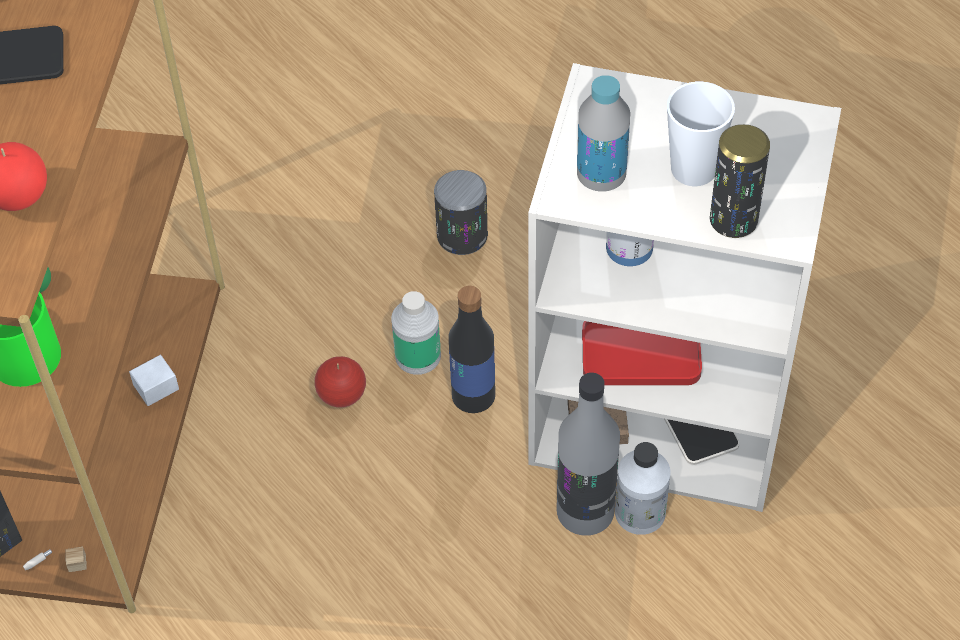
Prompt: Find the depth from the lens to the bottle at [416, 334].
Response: 2.53 meters

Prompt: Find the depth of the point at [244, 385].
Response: 2.60 meters

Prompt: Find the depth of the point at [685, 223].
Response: 2.07 meters

